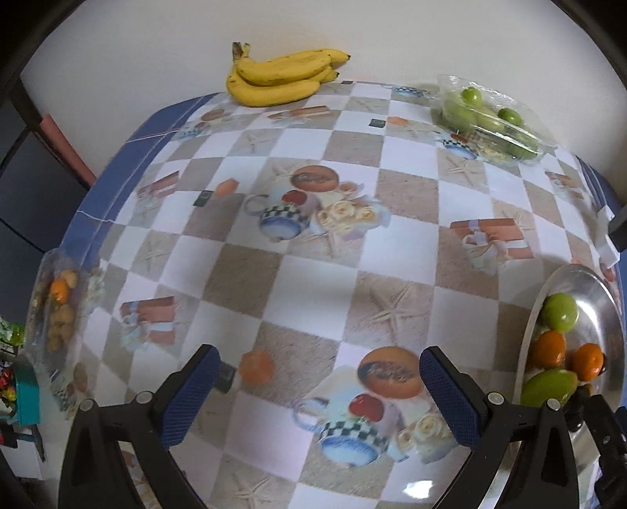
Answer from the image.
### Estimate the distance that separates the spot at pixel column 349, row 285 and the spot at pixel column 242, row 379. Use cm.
11.5 cm

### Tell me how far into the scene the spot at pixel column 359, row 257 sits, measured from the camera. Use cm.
Around 20.1 cm.

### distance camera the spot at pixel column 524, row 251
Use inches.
Somewhere near 7.0 in.

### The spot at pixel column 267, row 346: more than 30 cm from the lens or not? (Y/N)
N

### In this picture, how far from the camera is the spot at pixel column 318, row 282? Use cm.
19.7 cm, roughly.

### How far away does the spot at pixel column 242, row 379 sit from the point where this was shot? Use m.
0.172 m or so.

